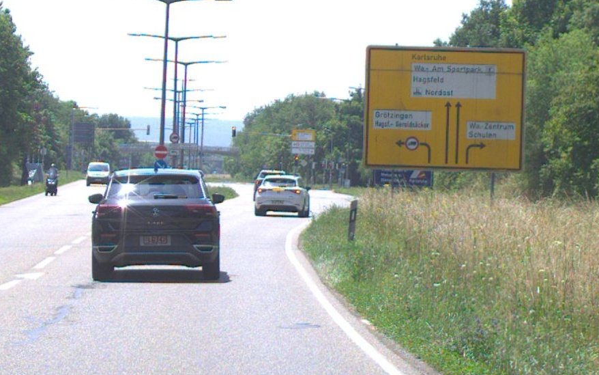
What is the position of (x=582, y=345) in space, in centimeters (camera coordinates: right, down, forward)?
(230, 128, 1911)

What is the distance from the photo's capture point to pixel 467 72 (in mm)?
59880

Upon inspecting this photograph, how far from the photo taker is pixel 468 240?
103 feet

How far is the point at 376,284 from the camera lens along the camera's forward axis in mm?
29014

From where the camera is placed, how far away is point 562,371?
17494 millimetres

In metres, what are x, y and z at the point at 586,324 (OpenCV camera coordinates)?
(2.59, 1.23, 21.20)

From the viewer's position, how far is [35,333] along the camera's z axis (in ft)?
69.7

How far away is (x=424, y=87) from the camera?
197 ft

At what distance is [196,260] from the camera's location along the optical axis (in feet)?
101

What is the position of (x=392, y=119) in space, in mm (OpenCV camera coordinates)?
(2378, -1720, 59923)

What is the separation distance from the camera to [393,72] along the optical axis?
5996 centimetres

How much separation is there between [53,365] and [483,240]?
551 inches

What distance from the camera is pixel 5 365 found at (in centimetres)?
1784
